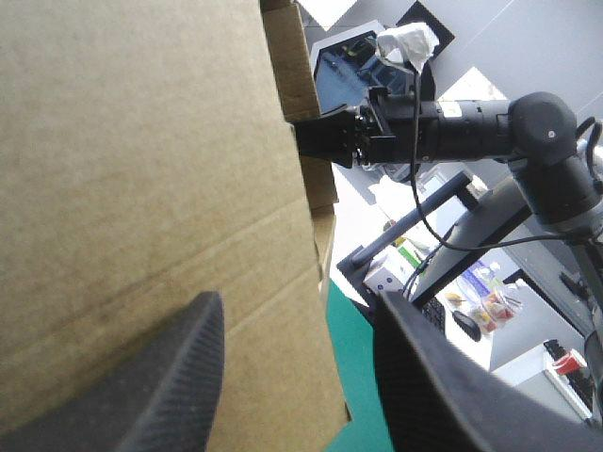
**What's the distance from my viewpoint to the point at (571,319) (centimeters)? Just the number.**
192

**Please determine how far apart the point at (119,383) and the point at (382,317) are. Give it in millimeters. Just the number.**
58

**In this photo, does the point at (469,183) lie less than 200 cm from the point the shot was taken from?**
Yes

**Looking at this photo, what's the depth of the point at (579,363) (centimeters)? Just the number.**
151

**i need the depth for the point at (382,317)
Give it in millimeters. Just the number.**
107

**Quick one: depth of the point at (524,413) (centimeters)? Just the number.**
7

